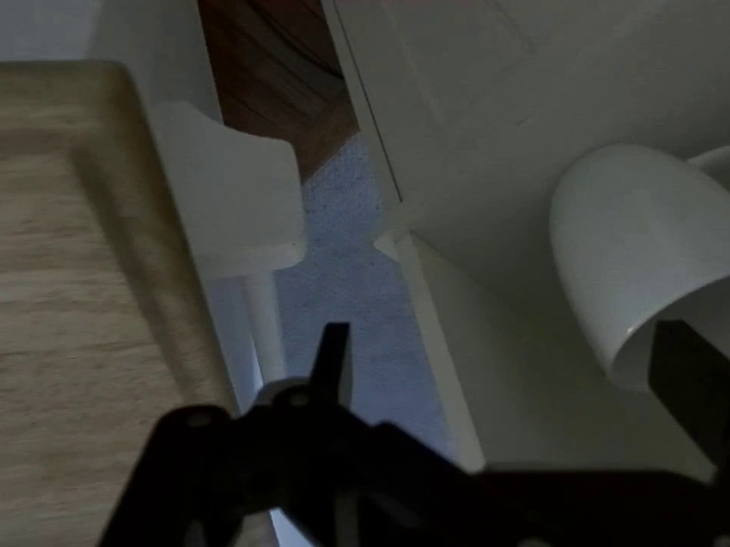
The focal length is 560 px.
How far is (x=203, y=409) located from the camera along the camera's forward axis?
0.110 m

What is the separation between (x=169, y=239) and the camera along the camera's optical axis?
210mm

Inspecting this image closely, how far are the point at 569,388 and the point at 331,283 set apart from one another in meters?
1.013

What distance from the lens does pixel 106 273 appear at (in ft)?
0.688

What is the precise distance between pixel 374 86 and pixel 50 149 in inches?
11.06

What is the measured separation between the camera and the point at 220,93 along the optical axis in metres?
1.106

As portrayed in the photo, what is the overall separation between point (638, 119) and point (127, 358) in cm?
27.1

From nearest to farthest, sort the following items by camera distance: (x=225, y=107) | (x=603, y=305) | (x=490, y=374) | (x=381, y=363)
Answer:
(x=603, y=305), (x=490, y=374), (x=225, y=107), (x=381, y=363)

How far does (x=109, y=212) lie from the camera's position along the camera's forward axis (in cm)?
19.0

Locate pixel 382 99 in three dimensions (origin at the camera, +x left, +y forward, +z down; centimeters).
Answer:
(-1.3, 39.6, -12.4)

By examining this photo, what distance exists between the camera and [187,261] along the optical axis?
225mm

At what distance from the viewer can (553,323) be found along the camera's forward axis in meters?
0.386

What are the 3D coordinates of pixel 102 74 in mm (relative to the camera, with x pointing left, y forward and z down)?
(76, 168, -58)

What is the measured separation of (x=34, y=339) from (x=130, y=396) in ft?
0.182

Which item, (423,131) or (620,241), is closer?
(620,241)

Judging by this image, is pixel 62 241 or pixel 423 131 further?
pixel 423 131

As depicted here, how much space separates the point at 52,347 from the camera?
235mm
